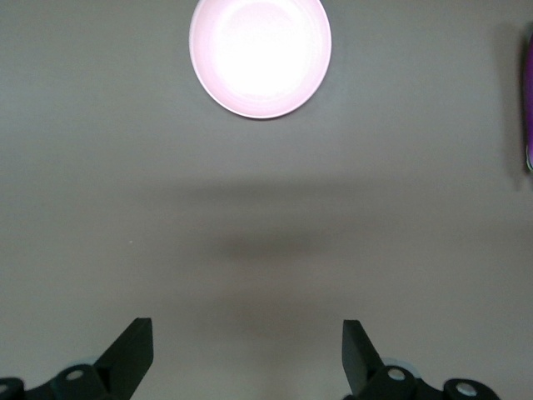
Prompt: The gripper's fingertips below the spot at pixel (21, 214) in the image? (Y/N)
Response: Y

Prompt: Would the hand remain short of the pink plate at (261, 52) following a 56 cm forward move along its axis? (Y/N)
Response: N

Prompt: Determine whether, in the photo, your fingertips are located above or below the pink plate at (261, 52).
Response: below

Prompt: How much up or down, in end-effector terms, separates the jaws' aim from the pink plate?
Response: 25.4 cm up

